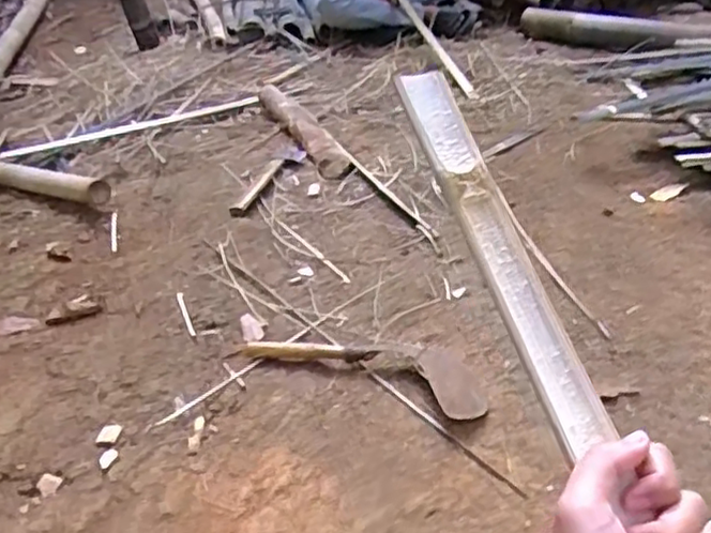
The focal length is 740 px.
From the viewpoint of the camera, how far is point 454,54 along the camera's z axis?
2367 millimetres

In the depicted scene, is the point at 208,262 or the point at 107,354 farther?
the point at 208,262

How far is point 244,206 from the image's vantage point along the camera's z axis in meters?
1.675

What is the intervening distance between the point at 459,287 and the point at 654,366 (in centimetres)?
35.0

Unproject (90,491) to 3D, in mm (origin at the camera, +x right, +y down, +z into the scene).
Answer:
(-352, 300, 994)

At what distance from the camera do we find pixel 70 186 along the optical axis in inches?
69.08

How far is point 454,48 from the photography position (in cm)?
239.3

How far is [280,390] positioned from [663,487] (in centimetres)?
79.7

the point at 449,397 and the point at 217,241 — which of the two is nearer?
the point at 449,397

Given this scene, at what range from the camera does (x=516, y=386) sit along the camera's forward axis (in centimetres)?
104.9

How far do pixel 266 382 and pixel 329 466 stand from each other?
0.211m

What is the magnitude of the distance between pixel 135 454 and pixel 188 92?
5.009ft

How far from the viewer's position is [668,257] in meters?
1.296

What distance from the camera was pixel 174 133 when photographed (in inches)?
83.87

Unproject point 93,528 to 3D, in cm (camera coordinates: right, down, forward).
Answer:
(-32.9, 32.9, 93.9)

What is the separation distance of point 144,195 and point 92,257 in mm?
291

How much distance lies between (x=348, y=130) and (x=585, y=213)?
77.9cm

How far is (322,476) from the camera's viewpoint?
0.958 meters

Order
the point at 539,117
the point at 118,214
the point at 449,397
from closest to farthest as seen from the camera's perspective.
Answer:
1. the point at 449,397
2. the point at 118,214
3. the point at 539,117

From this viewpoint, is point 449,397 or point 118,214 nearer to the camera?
point 449,397

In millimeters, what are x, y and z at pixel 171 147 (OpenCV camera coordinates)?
(-511, -333, 2075)

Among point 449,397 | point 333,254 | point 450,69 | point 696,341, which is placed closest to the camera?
point 449,397

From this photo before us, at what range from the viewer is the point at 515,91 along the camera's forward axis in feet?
6.773
